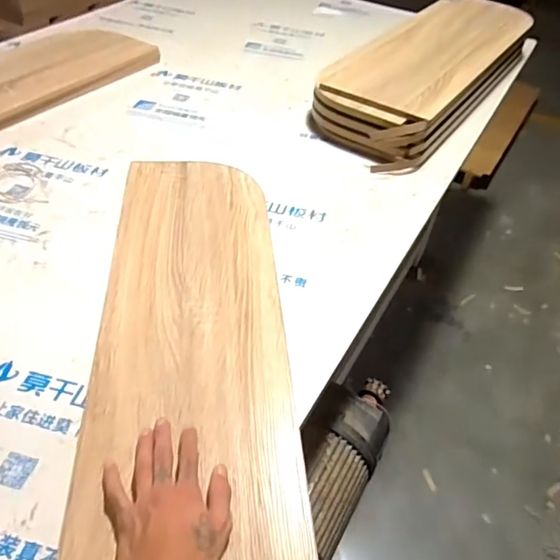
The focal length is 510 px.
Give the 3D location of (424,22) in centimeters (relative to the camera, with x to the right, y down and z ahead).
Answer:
(34.6, -61.4, 120.7)

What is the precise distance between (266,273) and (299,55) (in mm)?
815

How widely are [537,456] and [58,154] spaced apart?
140.7cm

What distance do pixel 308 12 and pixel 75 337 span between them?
1269 mm

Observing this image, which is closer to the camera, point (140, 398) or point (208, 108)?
point (140, 398)

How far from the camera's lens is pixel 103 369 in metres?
0.607

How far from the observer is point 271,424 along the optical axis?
0.567 metres

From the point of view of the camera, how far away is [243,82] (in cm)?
117.7

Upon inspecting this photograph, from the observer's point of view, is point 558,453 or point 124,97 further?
point 558,453

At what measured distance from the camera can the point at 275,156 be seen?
972 millimetres

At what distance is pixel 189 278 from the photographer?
718 mm

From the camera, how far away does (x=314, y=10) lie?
153.5cm

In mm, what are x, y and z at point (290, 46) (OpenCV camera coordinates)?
(26, -612, 1332)

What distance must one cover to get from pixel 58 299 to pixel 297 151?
1.711 feet

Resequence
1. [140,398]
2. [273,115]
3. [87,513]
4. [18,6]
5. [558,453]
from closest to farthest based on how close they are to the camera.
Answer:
[87,513] < [140,398] < [273,115] < [558,453] < [18,6]

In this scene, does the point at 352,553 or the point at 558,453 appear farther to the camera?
the point at 558,453

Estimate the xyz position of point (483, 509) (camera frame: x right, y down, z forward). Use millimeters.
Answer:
(514, 580, 1282)

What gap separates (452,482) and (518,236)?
3.526 ft

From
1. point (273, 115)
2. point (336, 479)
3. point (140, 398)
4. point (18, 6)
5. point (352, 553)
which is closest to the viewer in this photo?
point (140, 398)

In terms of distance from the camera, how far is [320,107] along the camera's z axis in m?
1.003

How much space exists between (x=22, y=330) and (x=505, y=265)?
1.721m

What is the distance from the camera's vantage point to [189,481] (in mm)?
491

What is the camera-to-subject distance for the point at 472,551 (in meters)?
1.246
